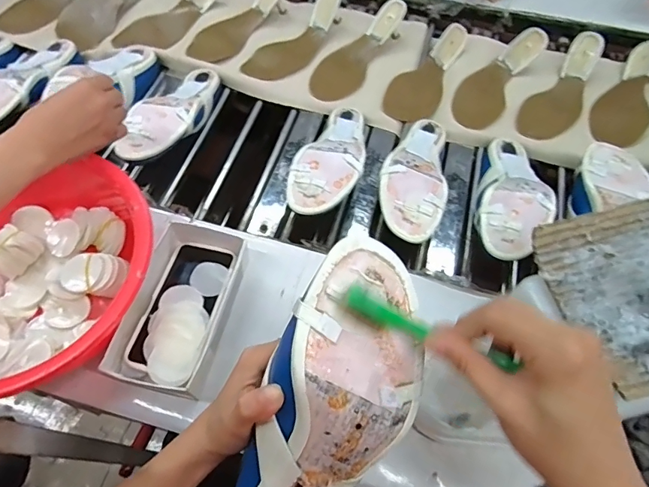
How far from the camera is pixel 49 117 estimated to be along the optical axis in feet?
1.443

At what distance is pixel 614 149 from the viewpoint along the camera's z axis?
654 millimetres

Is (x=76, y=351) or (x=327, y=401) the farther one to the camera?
(x=76, y=351)

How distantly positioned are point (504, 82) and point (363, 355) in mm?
737

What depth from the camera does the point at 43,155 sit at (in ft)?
1.431

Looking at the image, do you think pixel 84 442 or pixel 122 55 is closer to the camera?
pixel 84 442

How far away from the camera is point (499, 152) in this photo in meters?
0.700

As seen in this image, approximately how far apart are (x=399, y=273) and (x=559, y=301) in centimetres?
17.0

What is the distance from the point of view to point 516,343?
0.239m

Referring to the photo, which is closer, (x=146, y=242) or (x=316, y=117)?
(x=146, y=242)

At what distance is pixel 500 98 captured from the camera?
808 millimetres

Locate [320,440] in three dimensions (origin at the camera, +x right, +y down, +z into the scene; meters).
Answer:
(-0.003, 0.125, 0.277)

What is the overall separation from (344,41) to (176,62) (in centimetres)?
32.4

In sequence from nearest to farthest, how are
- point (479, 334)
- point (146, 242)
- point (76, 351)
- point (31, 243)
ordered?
point (479, 334)
point (76, 351)
point (146, 242)
point (31, 243)

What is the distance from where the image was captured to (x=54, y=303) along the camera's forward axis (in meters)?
0.510

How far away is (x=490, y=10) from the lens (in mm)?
869

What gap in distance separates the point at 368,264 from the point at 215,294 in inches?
11.25

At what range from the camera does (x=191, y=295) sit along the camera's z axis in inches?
20.15

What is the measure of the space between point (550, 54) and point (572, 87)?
8.7 centimetres

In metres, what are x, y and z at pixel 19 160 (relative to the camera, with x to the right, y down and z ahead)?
(-0.295, -0.080, 0.420)

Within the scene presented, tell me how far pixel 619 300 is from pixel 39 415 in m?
1.415

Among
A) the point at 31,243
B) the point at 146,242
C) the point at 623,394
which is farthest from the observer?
the point at 31,243

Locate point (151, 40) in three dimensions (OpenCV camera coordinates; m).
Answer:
(-0.349, -0.409, 0.874)
